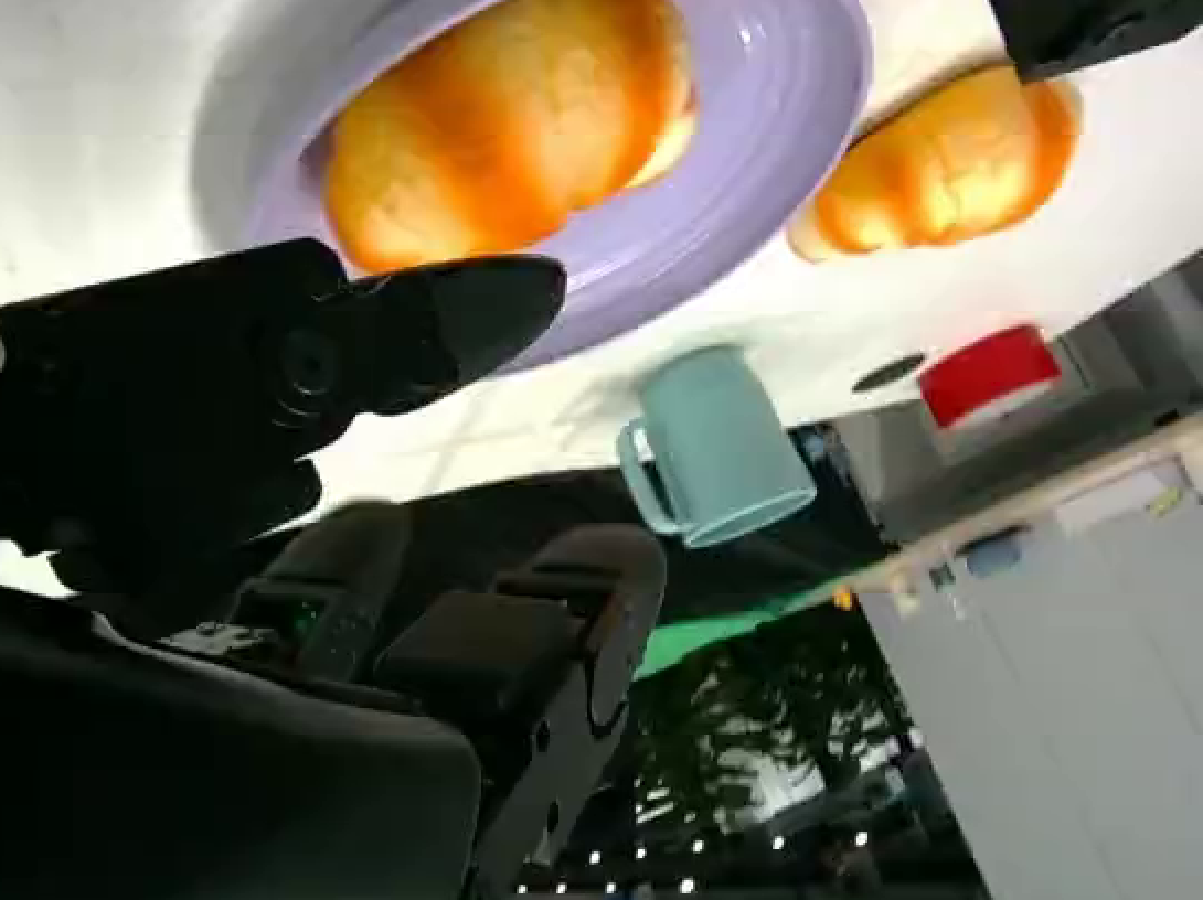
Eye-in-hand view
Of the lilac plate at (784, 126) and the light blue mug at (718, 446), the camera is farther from the light blue mug.
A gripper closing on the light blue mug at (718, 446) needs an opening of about 92mm.
